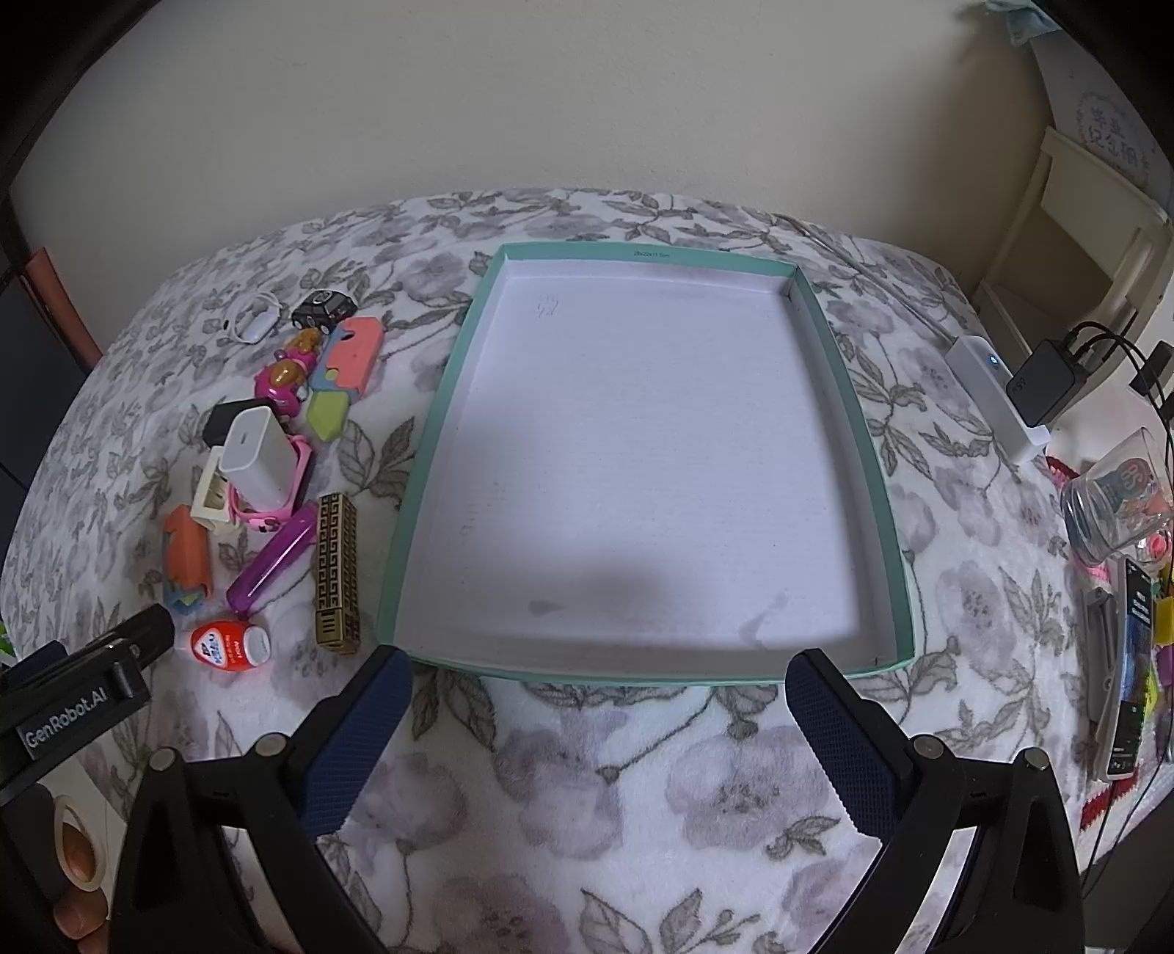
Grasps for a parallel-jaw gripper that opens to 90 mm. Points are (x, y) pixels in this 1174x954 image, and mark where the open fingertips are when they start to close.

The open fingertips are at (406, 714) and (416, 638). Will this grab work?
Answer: No

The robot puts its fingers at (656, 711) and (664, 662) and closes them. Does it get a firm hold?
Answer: Yes

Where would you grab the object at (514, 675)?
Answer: [[595, 715], [599, 654]]

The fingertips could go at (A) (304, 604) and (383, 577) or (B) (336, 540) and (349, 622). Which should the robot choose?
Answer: A

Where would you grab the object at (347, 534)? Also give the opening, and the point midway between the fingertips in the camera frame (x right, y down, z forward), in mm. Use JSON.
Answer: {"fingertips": [[313, 581], [373, 568]], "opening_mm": 38, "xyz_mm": [-128, 29, 202]}

